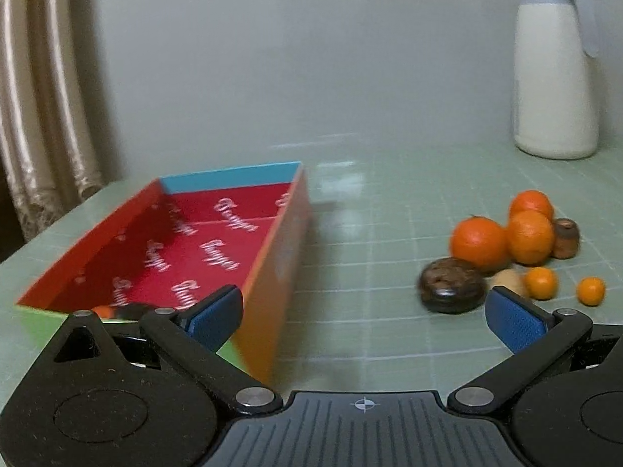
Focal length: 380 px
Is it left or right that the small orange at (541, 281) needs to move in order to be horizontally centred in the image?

left

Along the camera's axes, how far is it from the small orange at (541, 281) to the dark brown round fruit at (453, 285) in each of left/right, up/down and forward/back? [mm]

left 58 mm, then down 0 mm, then forward 3 mm

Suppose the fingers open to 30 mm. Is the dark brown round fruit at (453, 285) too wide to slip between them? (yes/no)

yes

